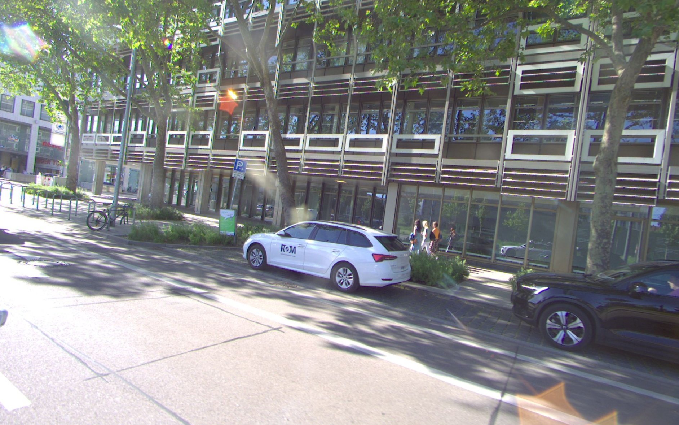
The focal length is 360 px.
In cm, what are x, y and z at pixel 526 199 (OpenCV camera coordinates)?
(809, -53, 1534)

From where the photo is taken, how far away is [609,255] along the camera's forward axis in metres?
8.55

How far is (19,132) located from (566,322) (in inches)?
3261

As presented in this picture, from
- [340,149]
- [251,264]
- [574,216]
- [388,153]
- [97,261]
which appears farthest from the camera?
[340,149]

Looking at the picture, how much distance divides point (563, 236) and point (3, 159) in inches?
3420

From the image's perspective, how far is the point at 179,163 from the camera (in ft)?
82.1

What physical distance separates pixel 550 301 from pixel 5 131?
8253cm

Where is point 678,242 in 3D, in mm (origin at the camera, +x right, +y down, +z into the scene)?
(17499, 1495, 18235)

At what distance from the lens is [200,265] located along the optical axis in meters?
8.96

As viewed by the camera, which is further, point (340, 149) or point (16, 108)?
point (16, 108)

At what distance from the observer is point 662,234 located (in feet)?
60.9

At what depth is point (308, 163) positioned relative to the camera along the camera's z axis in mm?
19150

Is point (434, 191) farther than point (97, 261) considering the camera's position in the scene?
Yes

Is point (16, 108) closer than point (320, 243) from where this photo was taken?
No

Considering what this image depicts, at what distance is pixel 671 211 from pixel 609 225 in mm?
7279

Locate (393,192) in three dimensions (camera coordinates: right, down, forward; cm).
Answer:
(267, -97, 1772)

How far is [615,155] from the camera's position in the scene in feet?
26.9

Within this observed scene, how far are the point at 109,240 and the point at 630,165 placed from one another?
17.4 metres

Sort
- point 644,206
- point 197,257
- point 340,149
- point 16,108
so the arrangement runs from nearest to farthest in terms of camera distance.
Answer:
point 197,257 → point 644,206 → point 340,149 → point 16,108

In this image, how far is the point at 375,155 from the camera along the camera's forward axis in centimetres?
1827

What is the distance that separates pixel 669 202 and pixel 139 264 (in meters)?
16.7

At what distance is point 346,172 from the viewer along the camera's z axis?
752 inches

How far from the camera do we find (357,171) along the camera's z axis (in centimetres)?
1752
